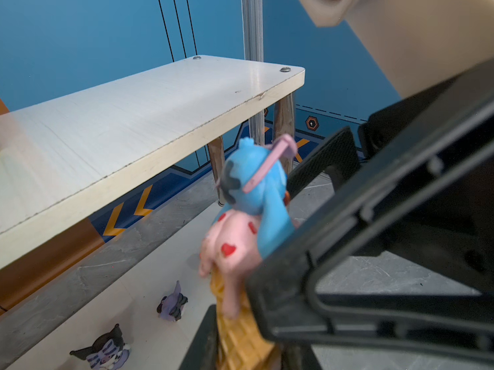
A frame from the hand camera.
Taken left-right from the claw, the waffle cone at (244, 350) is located 0.2 centimetres left.
